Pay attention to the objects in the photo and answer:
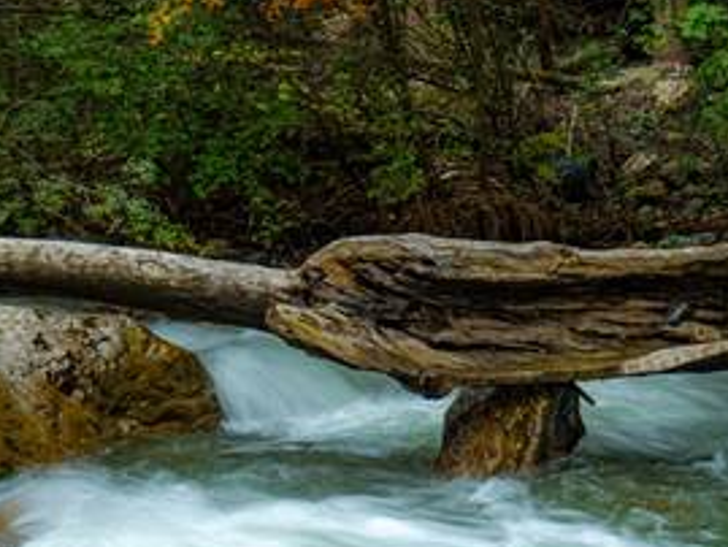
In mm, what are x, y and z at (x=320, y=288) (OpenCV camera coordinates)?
(-233, 81, 7449)

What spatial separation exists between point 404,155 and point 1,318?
4.05 meters

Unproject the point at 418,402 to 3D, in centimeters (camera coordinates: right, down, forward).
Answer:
(39, 92, 980)

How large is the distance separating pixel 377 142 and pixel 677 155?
252 cm

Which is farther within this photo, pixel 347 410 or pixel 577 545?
pixel 347 410

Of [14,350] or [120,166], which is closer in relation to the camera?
[14,350]

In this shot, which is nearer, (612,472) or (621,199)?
(612,472)

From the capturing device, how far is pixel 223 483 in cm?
773

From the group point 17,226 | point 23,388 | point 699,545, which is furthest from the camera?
point 17,226

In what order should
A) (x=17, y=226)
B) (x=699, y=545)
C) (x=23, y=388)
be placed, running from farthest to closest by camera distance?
1. (x=17, y=226)
2. (x=23, y=388)
3. (x=699, y=545)

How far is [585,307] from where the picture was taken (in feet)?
24.4

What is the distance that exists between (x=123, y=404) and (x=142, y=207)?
2.72 meters

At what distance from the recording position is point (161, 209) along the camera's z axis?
12.2 metres

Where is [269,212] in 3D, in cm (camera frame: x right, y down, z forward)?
(-82, -53, 1197)

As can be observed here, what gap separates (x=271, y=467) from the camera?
8089 mm

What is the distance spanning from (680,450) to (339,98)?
4822mm

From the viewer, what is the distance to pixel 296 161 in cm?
1209

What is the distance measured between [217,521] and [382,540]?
0.89 m

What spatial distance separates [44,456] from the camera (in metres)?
7.93

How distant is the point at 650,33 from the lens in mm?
10850

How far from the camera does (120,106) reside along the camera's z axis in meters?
11.8

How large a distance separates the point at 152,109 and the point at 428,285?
524cm

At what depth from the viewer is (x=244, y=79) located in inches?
467
